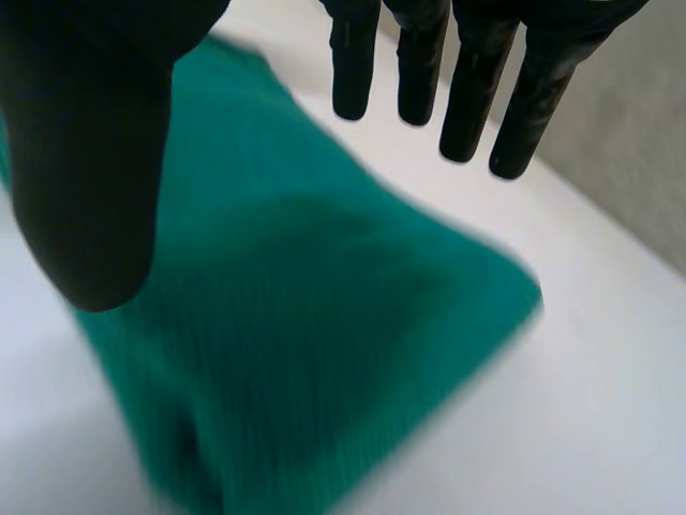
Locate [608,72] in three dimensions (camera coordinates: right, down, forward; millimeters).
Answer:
(354, -239, 550)

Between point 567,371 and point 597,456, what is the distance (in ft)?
0.188

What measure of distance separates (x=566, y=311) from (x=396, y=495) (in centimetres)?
21.9

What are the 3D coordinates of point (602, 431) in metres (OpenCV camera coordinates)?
(0.180, 0.121, 0.285)

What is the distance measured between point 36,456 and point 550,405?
0.289 m

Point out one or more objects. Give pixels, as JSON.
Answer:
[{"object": "towel", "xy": [301, 323]}]

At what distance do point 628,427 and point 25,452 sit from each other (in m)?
0.357

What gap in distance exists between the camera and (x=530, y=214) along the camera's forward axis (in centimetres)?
43.6

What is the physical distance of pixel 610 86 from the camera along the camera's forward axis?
0.550 m

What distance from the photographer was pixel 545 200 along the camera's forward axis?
0.493 metres

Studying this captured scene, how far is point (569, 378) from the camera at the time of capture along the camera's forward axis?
302mm

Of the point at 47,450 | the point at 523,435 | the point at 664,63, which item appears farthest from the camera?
the point at 664,63

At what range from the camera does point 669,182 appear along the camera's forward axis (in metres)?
0.525

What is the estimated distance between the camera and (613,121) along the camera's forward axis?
555 millimetres

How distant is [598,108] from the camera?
0.564 m

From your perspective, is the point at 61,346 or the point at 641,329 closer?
the point at 61,346

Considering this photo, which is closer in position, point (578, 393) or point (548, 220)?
point (578, 393)

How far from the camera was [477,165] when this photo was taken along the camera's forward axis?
1.519ft
